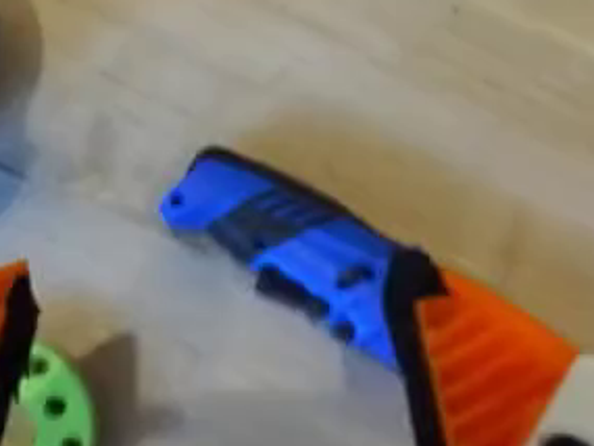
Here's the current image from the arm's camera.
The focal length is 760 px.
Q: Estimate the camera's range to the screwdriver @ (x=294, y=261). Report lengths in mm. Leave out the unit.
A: 347
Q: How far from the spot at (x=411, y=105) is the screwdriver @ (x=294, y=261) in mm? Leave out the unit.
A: 129
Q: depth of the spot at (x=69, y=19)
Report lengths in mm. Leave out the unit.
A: 407
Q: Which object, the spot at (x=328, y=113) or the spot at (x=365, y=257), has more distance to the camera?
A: spot at (x=328, y=113)
